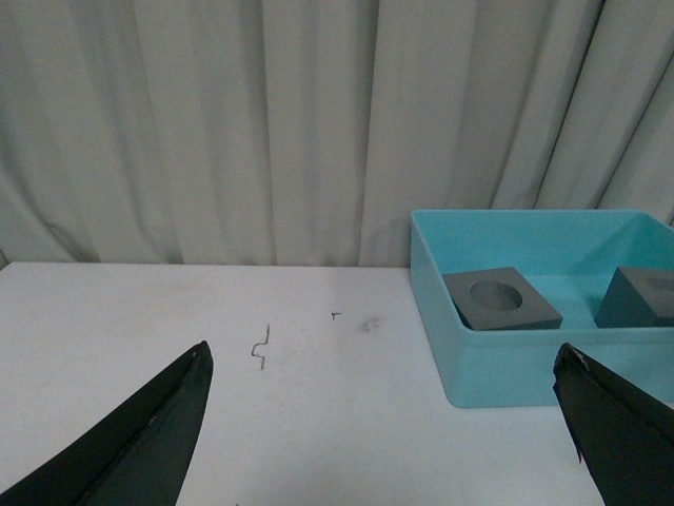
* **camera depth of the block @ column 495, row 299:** 42.4 cm
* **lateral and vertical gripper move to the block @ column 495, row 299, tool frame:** right 15.2 cm, down 17.9 cm
